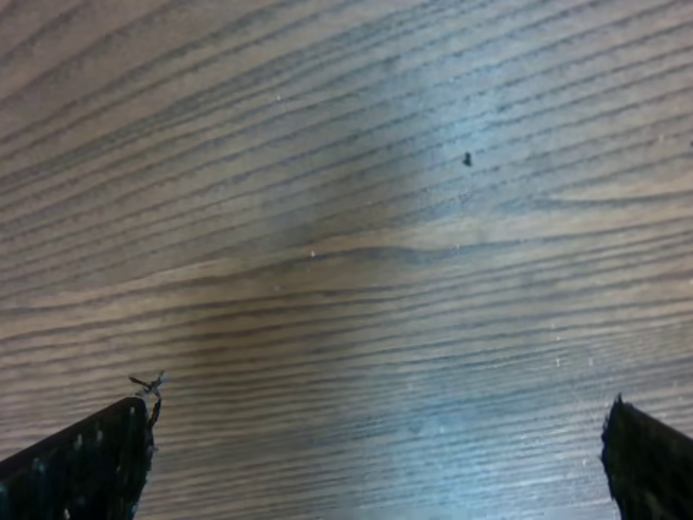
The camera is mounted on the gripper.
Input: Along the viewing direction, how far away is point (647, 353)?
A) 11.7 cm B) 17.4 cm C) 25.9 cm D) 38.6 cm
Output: B) 17.4 cm
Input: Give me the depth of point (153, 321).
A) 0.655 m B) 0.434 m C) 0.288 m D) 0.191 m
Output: D) 0.191 m
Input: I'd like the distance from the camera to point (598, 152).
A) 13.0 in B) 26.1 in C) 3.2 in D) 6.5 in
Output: D) 6.5 in
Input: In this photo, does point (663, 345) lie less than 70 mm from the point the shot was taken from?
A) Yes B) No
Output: B) No
